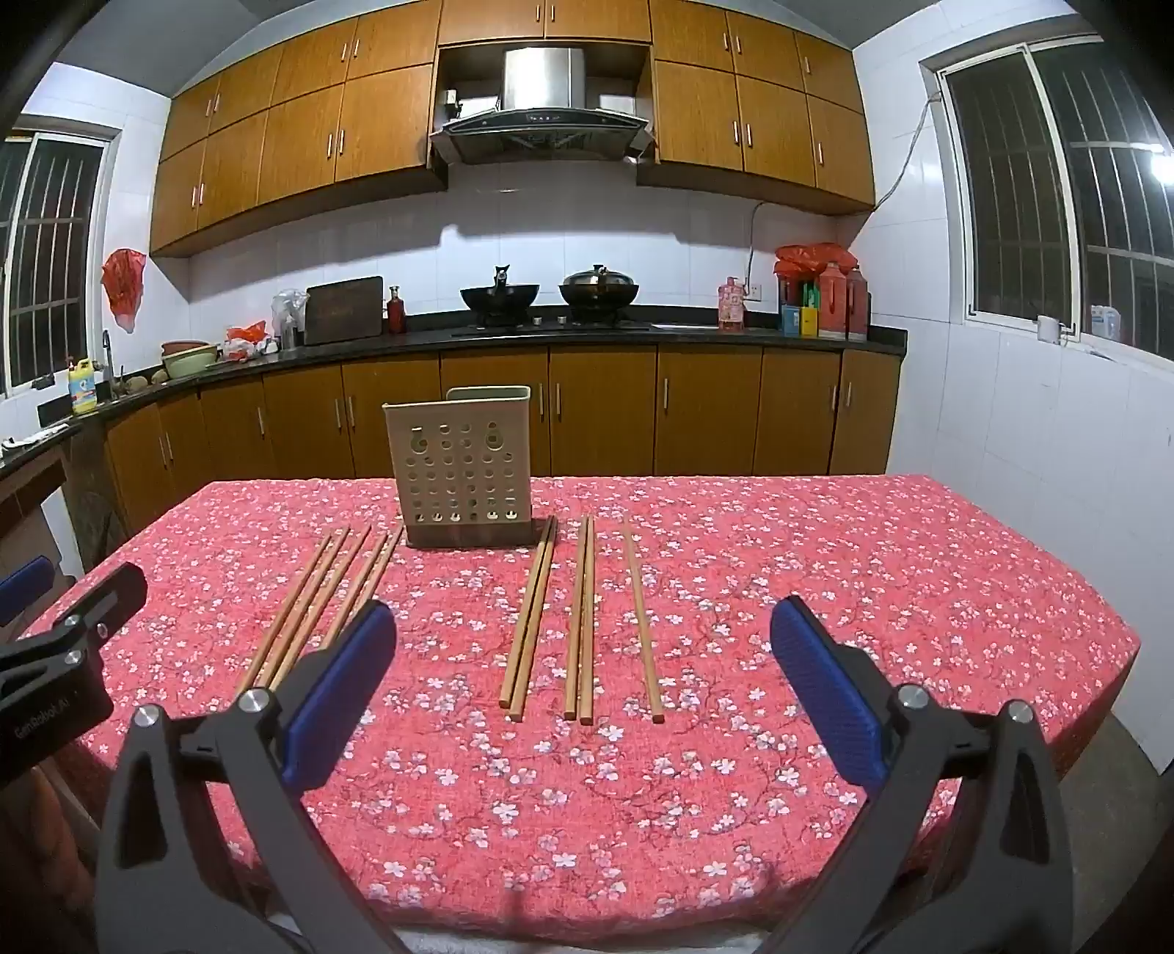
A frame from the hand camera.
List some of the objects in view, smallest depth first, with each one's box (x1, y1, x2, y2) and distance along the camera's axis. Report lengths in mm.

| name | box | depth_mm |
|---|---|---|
| wooden chopstick | [508, 517, 558, 722] | 239 |
| wooden chopstick | [577, 516, 595, 726] | 301 |
| wooden chopstick | [271, 525, 371, 689] | 306 |
| beige plastic utensil holder | [383, 386, 540, 548] | 401 |
| black wok | [460, 285, 539, 317] | 1608 |
| black wok | [560, 283, 639, 314] | 1679 |
| red thermos | [818, 262, 847, 340] | 1684 |
| pink plastic bottle | [847, 266, 869, 341] | 1714 |
| red plastic bag | [774, 242, 858, 281] | 1837 |
| pink plastic bottle | [718, 277, 745, 331] | 1947 |

